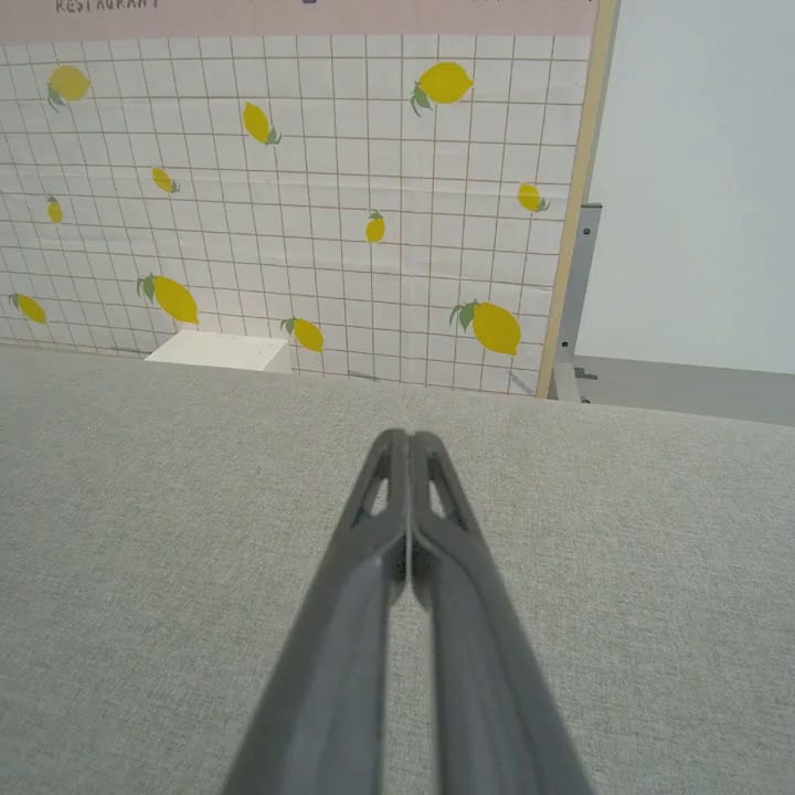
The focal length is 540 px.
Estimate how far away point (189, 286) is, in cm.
100.8
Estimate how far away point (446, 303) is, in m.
0.914
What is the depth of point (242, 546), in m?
0.286
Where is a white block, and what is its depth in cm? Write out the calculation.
Pixel: (209, 349)
Endpoints: (163, 344), (289, 356)
Size in pixels = √((289 - 163)² + (356 - 344)²) = 127 px
Physical size ≈ 24.1 cm
Distance = focal length · physical size / size in pixels = 540 · 24.1 / 127 = 102.5 cm
